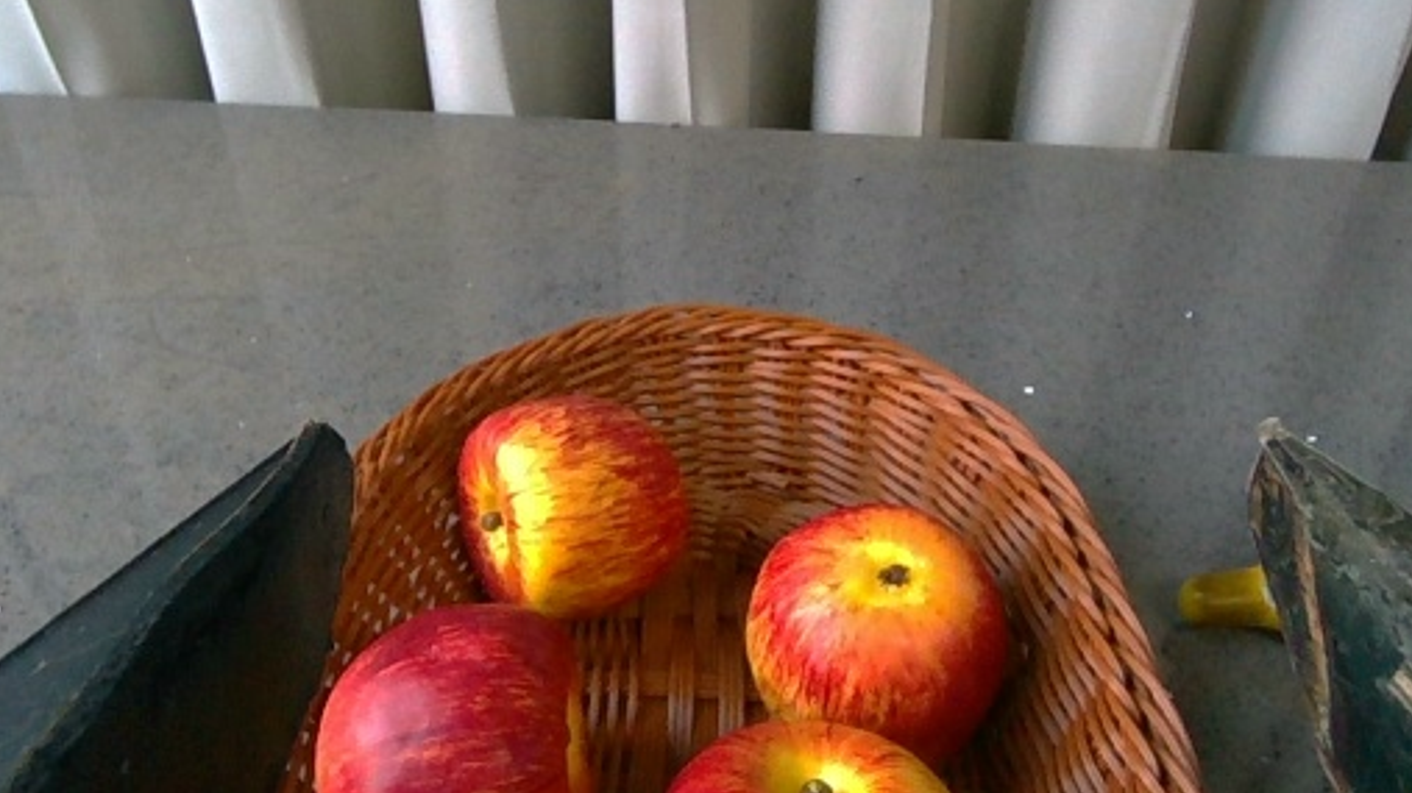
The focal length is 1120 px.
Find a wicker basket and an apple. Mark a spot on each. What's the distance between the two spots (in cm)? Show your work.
Wicker basket: pixel (792, 418), depth ≈ 39.8 cm
Apple: pixel (452, 774), depth ≈ 23.5 cm
Gap across the image ≈ 10.0 cm
Depth gap = 39.8 - 23.5 = 16.3 cm
Total distance = sqrt(gap across the image^2 + depth gap^2) = sqrt(10.0^2 + 16.3^2) = 19.1 cm
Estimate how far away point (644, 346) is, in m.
0.397
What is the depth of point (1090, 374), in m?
0.489
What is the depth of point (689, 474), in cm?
40.8
